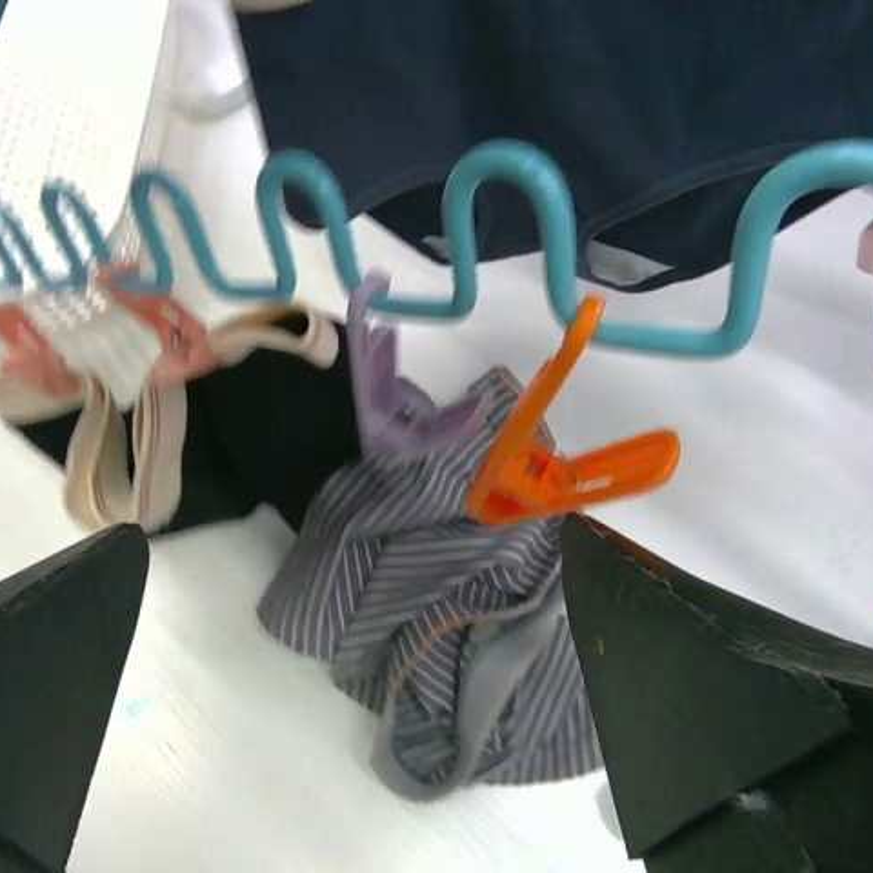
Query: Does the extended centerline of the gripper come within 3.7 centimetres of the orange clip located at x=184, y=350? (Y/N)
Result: N
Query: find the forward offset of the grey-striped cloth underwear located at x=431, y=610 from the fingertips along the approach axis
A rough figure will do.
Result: 8 centimetres
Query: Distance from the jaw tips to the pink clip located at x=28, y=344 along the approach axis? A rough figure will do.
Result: 15 centimetres
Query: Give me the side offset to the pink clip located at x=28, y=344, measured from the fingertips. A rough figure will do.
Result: left 15 centimetres
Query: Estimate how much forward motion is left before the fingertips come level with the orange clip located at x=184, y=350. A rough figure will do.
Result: 10 centimetres
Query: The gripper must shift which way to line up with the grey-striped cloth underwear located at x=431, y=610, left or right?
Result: right
